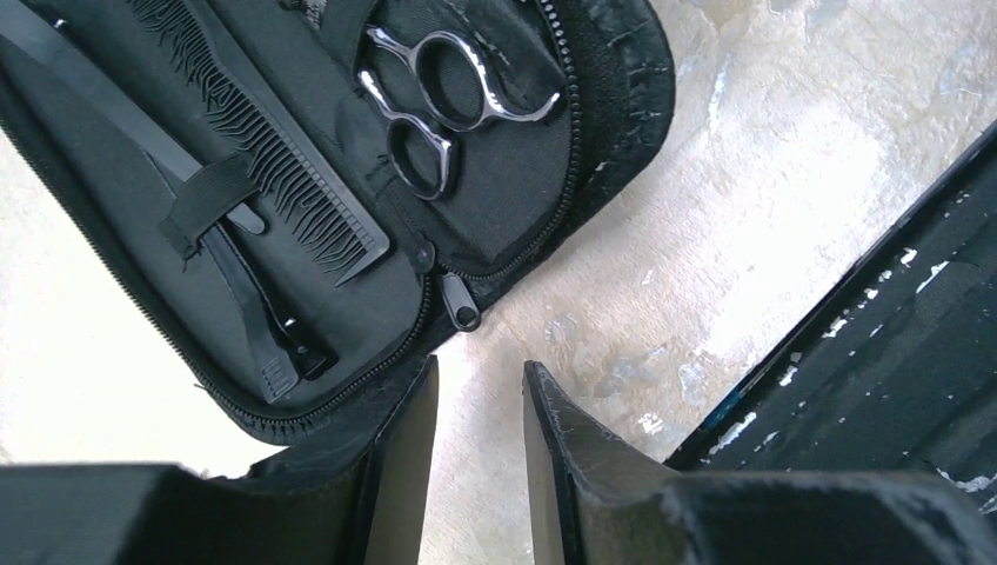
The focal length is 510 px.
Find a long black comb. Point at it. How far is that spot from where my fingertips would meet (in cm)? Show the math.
Where the fingertips would meet: at (479, 370), depth ≈ 14.8 cm
Long black comb: at (343, 238), depth ≈ 16.2 cm
Forward = object depth - fingertip depth = 16.2 - 14.8 = 1.4 cm
Right of the fingertips ≈ -4.4 cm
Down from the fingertips ≈ -4.0 cm
Straight-line distance = √(forward² + right² + down²) = √(1.4² + (-4.4)² + (-4.0)²) = 6.1 cm
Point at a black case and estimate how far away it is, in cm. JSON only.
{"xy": [576, 47], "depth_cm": 8.9}
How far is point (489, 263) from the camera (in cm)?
14.5
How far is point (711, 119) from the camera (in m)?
0.150
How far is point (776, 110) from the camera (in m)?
0.146
